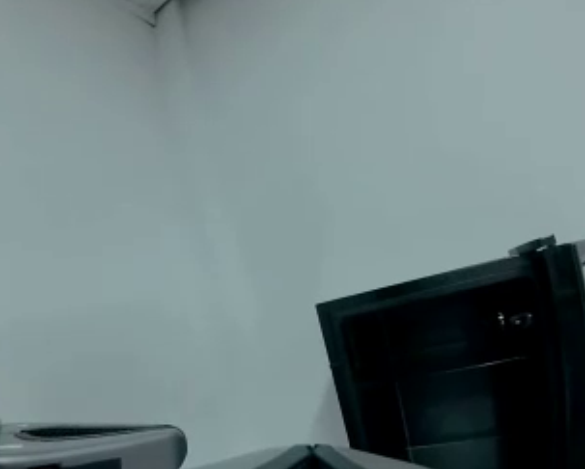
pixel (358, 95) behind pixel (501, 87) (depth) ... 20.2 centimetres.
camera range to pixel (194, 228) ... 113.7 centimetres.
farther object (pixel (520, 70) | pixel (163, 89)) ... Pixel (163, 89).
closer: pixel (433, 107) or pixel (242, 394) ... Pixel (433, 107).
